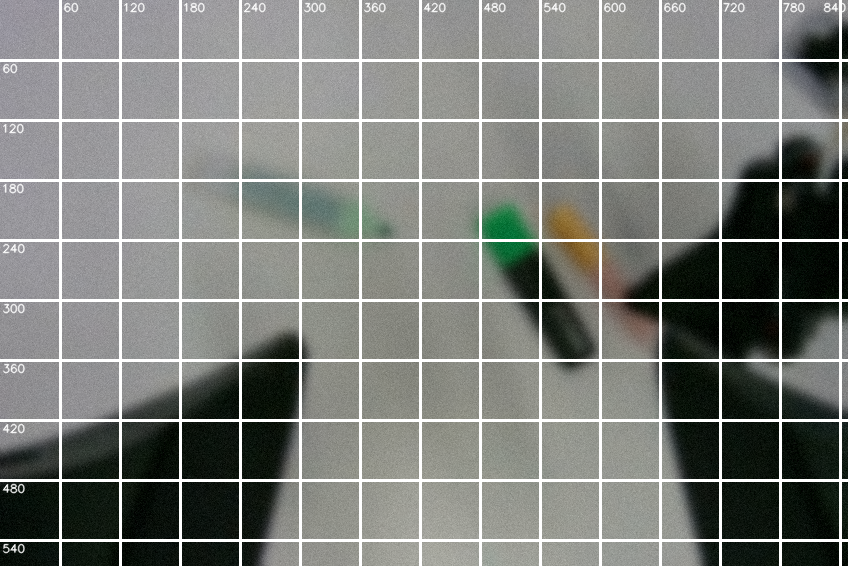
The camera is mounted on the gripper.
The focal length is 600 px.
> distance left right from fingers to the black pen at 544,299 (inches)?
About 1.5 inches right.
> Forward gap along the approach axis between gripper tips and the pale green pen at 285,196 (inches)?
Still 6.0 inches.
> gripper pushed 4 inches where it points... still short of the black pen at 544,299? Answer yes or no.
Yes
